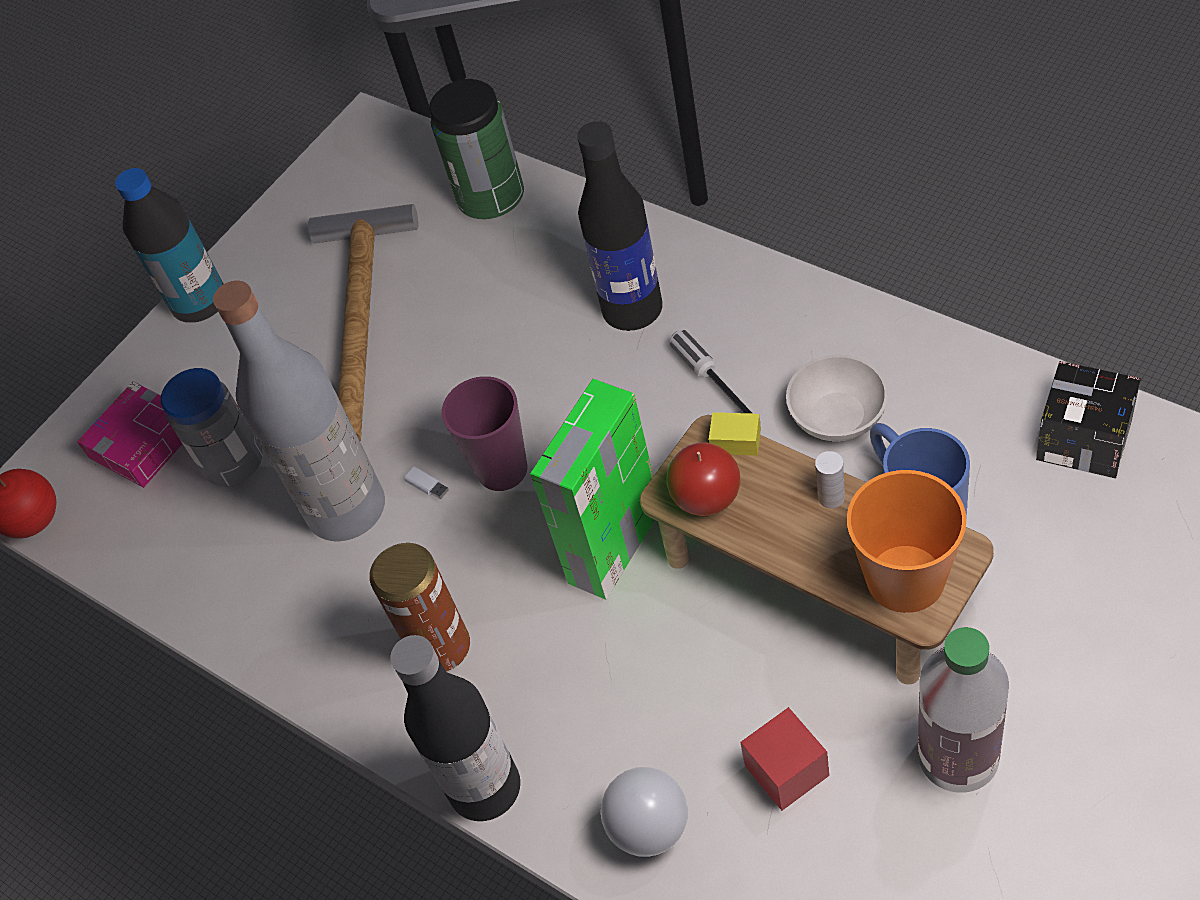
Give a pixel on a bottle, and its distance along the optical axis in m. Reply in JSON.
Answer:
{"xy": [962, 712], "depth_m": 1.095}

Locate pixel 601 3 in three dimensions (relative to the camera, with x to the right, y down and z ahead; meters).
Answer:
(0.003, -0.789, 2.779)

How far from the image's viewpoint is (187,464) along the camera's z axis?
1502 millimetres

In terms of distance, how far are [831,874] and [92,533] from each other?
751 mm

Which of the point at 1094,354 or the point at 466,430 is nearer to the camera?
the point at 466,430

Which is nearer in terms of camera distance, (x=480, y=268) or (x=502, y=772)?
(x=502, y=772)

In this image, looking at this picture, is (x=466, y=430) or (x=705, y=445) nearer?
(x=705, y=445)

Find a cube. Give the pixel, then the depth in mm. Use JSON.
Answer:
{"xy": [785, 758], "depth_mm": 1190}

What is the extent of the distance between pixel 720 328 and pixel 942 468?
27.0 centimetres

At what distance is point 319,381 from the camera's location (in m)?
1.283

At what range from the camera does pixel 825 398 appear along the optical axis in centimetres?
142.5

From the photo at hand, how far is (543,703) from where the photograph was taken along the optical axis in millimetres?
1300

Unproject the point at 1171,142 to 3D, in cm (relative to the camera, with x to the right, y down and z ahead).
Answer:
(86.9, -46.8, 239.1)

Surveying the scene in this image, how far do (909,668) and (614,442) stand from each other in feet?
0.959

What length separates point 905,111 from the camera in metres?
2.515

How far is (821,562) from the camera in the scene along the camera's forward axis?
1.239 m

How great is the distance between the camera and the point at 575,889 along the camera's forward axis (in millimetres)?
1206

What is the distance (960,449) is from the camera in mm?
1291

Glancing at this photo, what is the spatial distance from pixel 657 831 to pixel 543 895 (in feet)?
2.495
